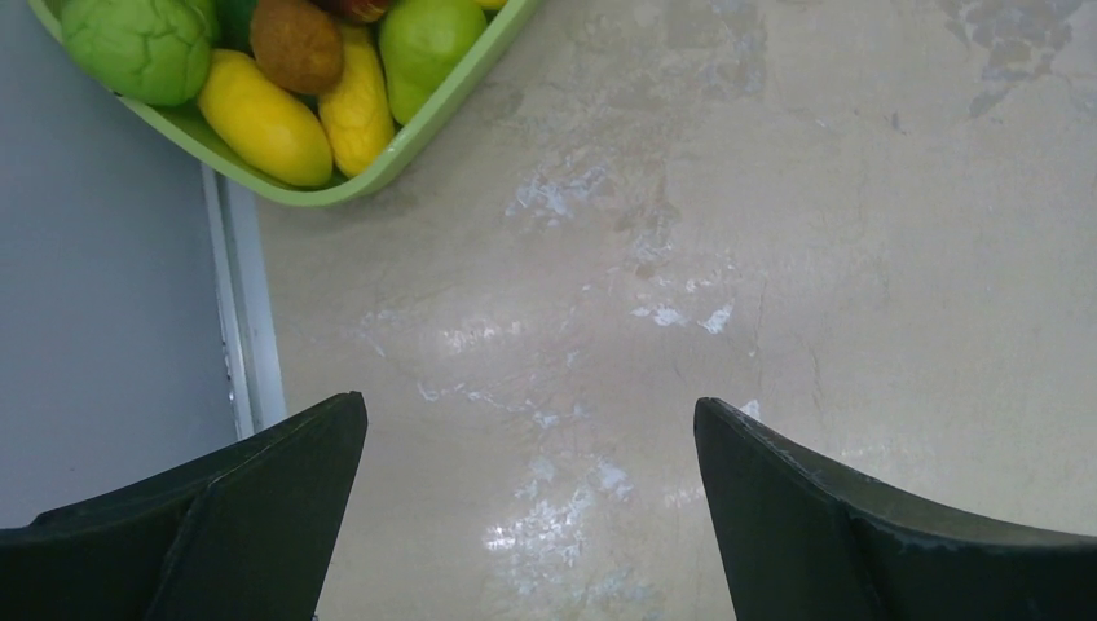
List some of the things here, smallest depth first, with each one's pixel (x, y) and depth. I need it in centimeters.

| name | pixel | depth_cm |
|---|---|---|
| green artichoke | [153, 52] | 31.4 |
| brown kiwi | [296, 44] | 32.9 |
| green plastic basket | [184, 126] | 34.2 |
| yellow mango | [268, 127] | 34.3 |
| green pear | [421, 42] | 34.9 |
| yellow mango | [356, 119] | 36.3 |

